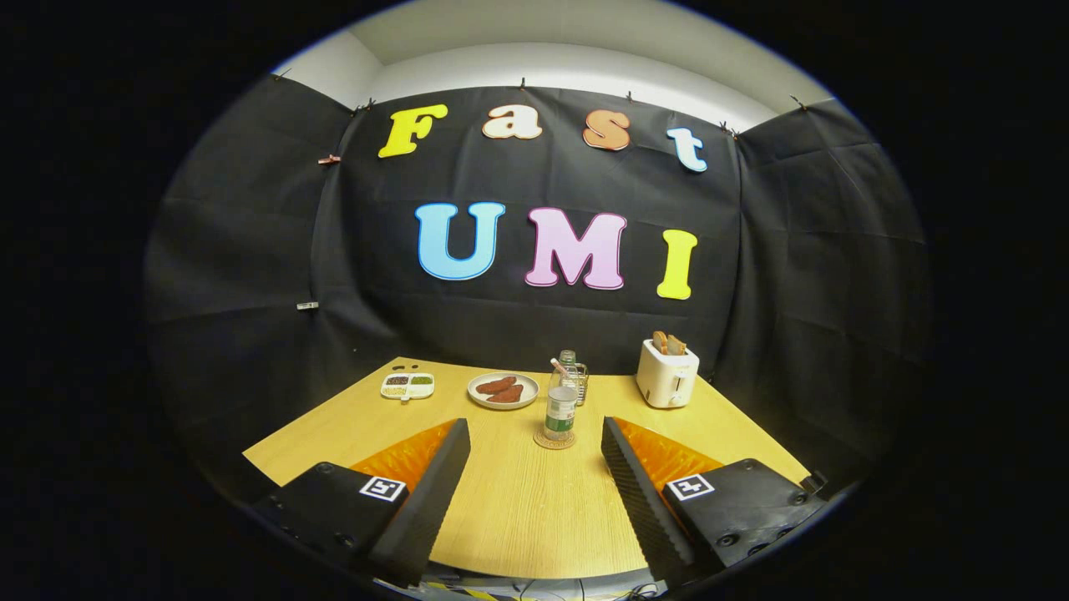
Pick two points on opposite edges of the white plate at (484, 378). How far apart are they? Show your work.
True span: about 19.7 cm
Edges: (468, 391), (538, 391)
Span in pixels = 538 - 468 = 70 px
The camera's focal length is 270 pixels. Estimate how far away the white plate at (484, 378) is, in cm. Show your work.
Distance from the camera = focal length * true span / span in pixels = 270 * 19.7 / 70 = 76.0 cm
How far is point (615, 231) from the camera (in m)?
0.884
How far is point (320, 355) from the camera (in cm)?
80.7
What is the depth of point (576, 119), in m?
0.797
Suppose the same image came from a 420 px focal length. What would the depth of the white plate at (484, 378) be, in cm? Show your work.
Distance from the camera = focal length * true span / span in pixels = 420 * 19.7 / 70 = 118.2 cm
